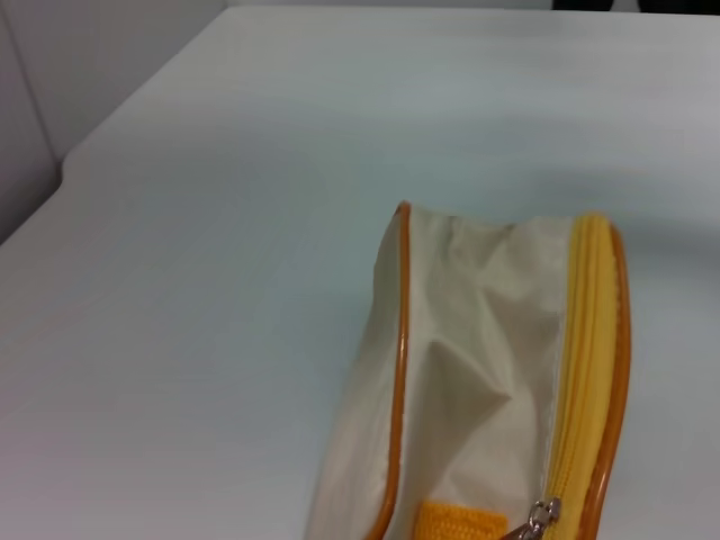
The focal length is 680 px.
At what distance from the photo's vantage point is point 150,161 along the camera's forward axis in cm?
56.4

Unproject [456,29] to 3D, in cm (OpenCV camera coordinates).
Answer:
(11.5, -27.0, 76.4)

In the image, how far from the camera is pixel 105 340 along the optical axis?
39.8 cm

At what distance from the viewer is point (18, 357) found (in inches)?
15.36

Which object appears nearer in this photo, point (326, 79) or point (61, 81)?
point (61, 81)

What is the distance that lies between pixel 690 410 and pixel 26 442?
32.7 centimetres

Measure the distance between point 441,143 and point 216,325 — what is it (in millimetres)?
261

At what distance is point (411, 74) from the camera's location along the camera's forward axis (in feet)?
2.211

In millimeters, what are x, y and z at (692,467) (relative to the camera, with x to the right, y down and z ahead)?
(154, 88, 314)

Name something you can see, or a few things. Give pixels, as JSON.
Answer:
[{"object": "zipper band", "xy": [585, 372]}]

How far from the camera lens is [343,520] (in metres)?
0.288

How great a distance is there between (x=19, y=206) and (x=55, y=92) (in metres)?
0.101

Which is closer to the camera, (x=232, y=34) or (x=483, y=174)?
(x=483, y=174)

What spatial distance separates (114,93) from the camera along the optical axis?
63.9 cm

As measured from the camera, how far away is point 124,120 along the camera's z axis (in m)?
0.624

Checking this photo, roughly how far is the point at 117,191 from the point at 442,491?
35.2 centimetres

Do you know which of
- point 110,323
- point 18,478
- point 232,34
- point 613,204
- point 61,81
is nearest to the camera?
point 18,478

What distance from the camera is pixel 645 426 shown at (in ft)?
1.092
